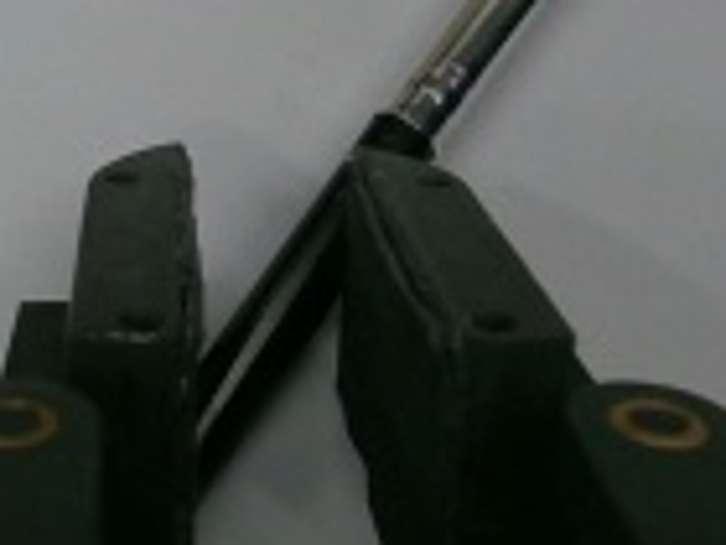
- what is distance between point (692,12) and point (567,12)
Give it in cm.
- 1.4 centimetres
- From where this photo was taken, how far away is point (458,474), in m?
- 0.075 metres
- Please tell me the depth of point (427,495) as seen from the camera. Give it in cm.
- 7.9 centimetres
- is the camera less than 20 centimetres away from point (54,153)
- Yes
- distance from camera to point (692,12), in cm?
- 13.1 centimetres
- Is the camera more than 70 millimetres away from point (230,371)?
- Yes
